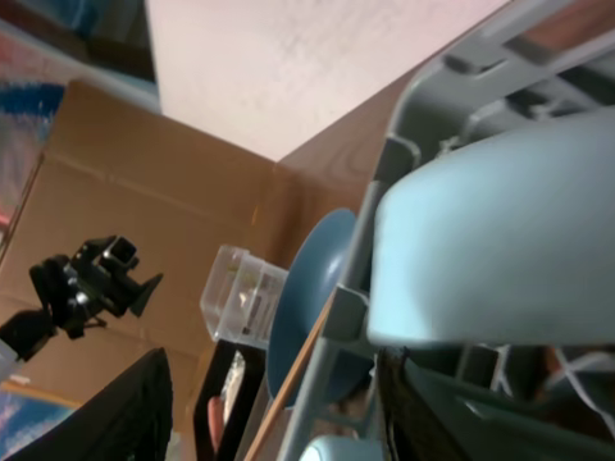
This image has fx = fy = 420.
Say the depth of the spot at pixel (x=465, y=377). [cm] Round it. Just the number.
25
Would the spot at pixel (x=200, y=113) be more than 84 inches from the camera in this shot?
nope
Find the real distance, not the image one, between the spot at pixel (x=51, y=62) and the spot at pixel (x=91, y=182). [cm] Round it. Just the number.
34
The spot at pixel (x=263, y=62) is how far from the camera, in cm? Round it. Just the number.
64
